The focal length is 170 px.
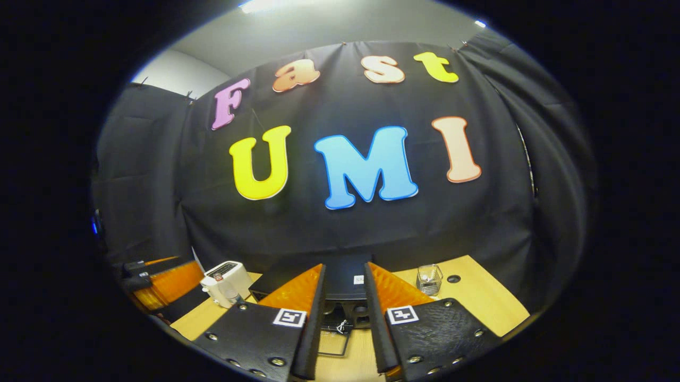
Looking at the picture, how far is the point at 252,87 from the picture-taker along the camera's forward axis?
24.53 inches

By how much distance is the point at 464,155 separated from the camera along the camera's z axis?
52.6cm

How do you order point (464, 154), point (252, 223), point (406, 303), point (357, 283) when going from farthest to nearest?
point (252, 223) > point (464, 154) > point (357, 283) > point (406, 303)

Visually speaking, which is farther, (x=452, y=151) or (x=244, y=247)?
(x=244, y=247)

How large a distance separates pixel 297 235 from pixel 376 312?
0.617m

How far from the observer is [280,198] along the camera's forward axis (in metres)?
0.639

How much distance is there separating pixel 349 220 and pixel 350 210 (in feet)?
0.138

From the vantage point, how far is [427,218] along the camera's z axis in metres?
0.566

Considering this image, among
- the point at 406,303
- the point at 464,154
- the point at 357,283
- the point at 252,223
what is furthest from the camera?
the point at 252,223

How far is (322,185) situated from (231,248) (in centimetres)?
57.1

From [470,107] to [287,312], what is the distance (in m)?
0.910

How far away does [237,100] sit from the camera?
623 mm

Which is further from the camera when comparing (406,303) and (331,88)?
(331,88)

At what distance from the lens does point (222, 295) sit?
1.202 feet

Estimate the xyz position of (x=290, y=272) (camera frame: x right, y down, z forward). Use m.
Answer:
(-0.154, 0.271, 0.454)

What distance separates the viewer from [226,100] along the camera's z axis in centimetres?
62.2

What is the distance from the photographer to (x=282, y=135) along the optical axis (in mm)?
622

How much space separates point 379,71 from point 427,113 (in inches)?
12.51

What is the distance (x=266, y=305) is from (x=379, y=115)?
0.677 m

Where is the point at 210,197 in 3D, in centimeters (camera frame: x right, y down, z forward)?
(-63.2, 1.5, 64.6)

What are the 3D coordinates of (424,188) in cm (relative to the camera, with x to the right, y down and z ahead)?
(30.0, -2.5, 56.3)

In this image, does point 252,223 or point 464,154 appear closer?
point 464,154

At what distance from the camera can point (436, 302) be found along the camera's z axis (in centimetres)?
6.2
